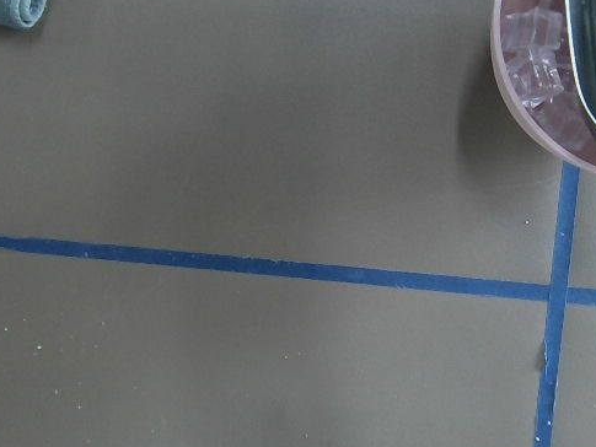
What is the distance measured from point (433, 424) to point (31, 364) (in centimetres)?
25.2

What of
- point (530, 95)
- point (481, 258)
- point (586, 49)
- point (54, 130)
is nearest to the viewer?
point (586, 49)

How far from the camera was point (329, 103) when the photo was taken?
0.341m

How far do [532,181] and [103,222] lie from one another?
10.28 inches

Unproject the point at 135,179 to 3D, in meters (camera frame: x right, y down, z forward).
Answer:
(-0.100, -0.027, 0.354)

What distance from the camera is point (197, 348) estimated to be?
35.3cm

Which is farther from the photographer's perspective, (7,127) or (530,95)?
(7,127)

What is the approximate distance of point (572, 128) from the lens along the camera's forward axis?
272 millimetres

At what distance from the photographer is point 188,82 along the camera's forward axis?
0.349m

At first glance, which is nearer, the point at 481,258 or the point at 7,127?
the point at 481,258

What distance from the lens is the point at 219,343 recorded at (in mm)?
352

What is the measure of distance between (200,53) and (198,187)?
0.267 ft

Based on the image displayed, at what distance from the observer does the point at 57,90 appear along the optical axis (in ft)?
1.171

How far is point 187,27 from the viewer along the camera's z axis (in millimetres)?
348

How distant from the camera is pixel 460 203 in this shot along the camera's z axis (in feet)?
1.101

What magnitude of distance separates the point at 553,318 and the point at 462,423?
0.272 feet

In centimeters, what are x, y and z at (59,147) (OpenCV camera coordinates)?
(-14.8, -4.7, 35.8)

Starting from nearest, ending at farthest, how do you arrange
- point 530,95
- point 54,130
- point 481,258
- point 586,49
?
point 586,49
point 530,95
point 481,258
point 54,130

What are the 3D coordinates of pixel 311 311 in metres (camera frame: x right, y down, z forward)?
(0.008, 0.054, 0.346)

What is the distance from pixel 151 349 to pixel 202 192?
102 mm

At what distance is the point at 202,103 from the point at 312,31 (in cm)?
8.0

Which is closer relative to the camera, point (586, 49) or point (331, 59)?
point (586, 49)

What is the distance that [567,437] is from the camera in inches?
13.12
